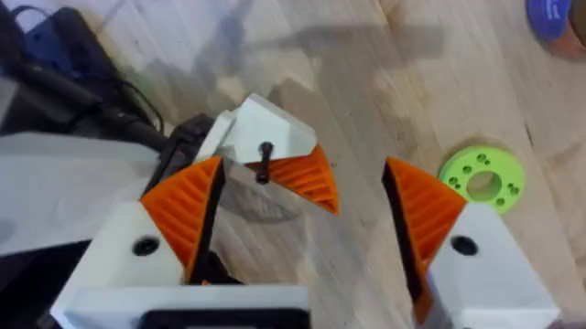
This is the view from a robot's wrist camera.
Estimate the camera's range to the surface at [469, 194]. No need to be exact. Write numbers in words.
Thirty-nine centimetres.
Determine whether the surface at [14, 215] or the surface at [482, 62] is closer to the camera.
The surface at [14, 215].
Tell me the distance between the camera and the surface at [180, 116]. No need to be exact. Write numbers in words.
Thirty-nine centimetres.
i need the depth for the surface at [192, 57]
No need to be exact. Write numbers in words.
Thirty-seven centimetres.
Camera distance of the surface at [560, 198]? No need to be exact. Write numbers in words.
Thirty-nine centimetres.
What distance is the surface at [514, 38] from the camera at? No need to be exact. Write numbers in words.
Thirty-four centimetres.
